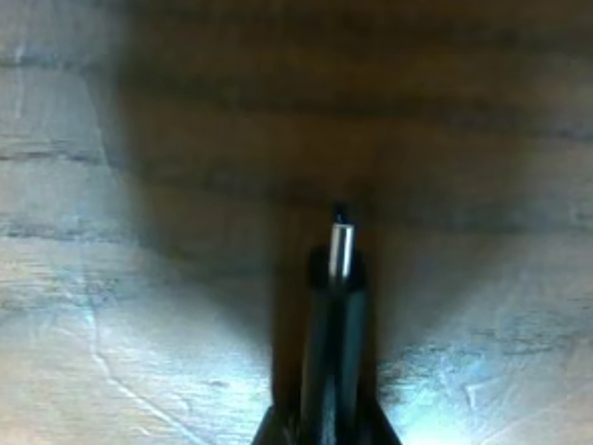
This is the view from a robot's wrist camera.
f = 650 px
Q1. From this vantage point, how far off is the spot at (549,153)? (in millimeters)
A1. ~71 millimeters

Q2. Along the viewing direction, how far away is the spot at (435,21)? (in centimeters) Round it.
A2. ~6 centimeters

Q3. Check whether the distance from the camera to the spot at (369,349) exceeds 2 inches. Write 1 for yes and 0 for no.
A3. 1

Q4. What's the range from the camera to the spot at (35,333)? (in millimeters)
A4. ~92 millimeters

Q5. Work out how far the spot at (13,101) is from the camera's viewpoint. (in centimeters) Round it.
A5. ~7 centimeters

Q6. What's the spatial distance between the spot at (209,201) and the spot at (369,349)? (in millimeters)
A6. ~30 millimeters

